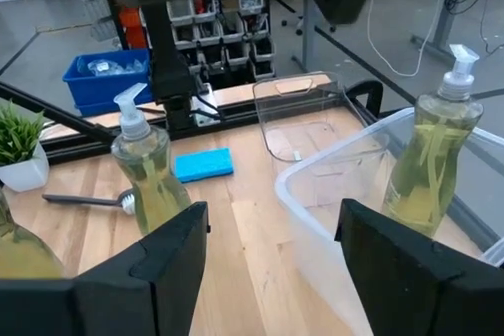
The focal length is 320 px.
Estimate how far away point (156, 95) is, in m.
0.61
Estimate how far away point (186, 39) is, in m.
2.19
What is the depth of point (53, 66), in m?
3.27
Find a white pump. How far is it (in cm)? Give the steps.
Position in the image: (134, 125)
Opposite edges: (130, 88), (134, 139)
Size in the image = sqrt((134 - 130)^2 + (139 - 88)^2) = 51 px
Real size: about 5.2 cm
Depth = focal length * real size / size in the image = 320 * 5.2 / 51 = 32.6 cm
